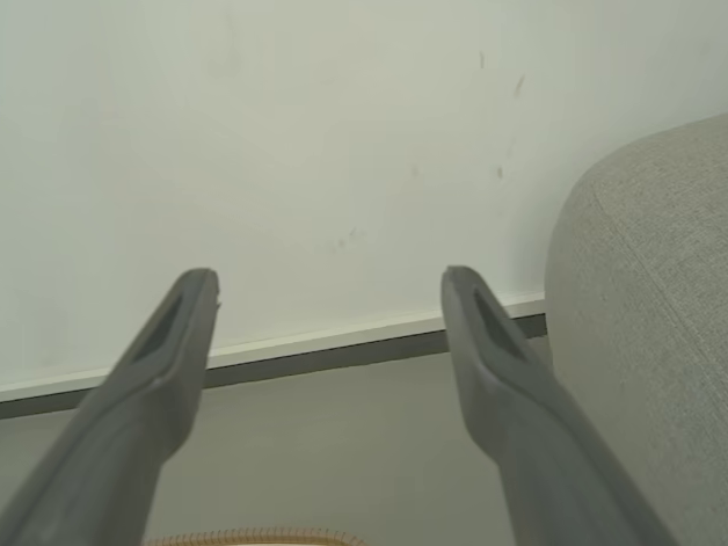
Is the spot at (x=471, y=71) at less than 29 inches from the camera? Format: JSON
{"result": true}

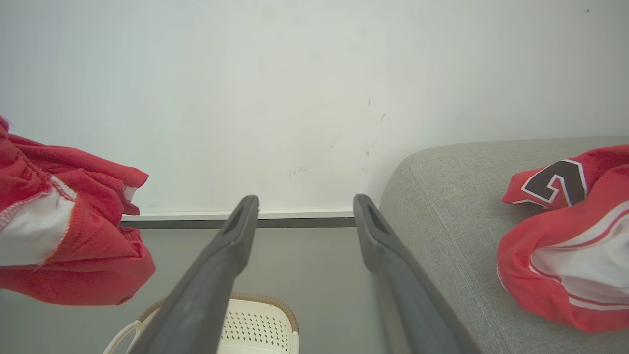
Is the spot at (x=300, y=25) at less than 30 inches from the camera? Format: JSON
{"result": true}

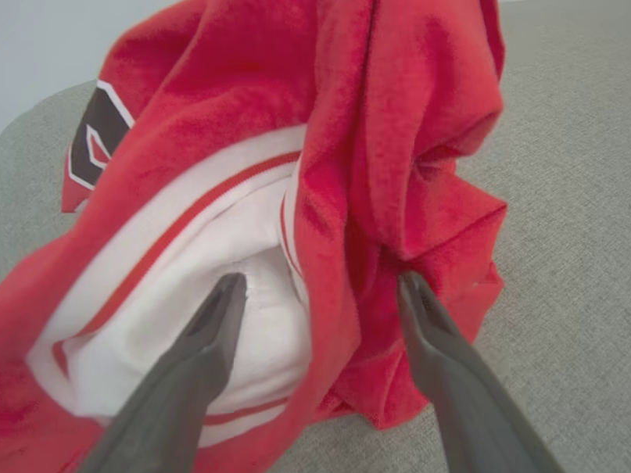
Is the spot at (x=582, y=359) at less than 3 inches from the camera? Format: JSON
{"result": false}

